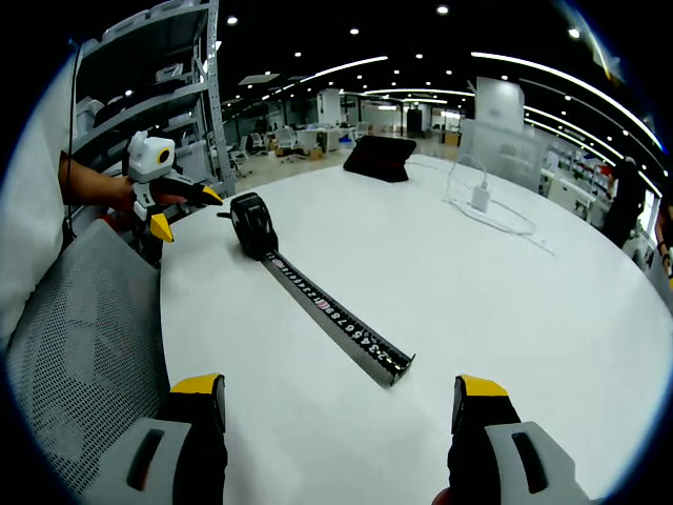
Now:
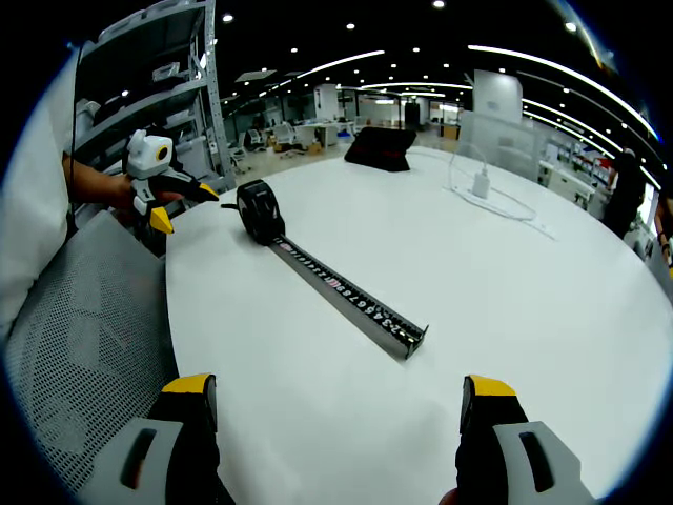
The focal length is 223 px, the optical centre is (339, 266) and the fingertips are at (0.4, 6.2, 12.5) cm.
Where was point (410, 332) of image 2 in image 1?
[397, 359]
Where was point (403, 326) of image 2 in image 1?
[390, 353]
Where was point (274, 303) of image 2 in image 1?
[264, 322]
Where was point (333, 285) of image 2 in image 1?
[322, 307]
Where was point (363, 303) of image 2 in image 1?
[351, 327]
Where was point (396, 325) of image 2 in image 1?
[384, 352]
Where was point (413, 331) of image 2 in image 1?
[400, 359]
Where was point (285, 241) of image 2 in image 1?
[277, 257]
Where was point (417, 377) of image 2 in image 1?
[403, 401]
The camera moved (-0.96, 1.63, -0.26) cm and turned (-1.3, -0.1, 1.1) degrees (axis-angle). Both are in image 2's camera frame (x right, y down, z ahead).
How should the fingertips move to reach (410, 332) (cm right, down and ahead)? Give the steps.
In image 1: (397, 359)
Lens distortion: too large to triangulate
Depth ≈ 16.8 cm
Right of the camera ≈ 5.7 cm
Down from the camera ≈ 5.3 cm
Offset = (right, down, depth) - fingertips = (5.7, 5.3, 16.8) - (0.4, 6.2, 12.5) = (5.3, -0.9, 4.3) cm
Between the fingers? no
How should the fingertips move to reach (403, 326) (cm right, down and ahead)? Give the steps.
In image 1: (390, 353)
Lens distortion: too large to triangulate
Depth ≈ 17.3 cm
Right of the camera ≈ 5.2 cm
Down from the camera ≈ 4.9 cm
Offset = (right, down, depth) - fingertips = (5.2, 4.9, 17.3) - (0.4, 6.2, 12.5) = (4.8, -1.3, 4.8) cm
Between the fingers? no
